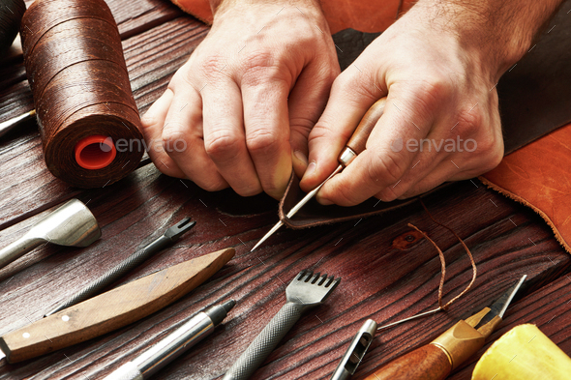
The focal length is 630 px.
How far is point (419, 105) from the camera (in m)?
0.310
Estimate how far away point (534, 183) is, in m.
0.344
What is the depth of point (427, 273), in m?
0.311
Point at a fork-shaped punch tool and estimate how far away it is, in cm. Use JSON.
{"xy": [128, 264], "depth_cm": 30.9}
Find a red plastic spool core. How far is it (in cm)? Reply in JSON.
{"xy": [95, 152], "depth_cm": 34.3}
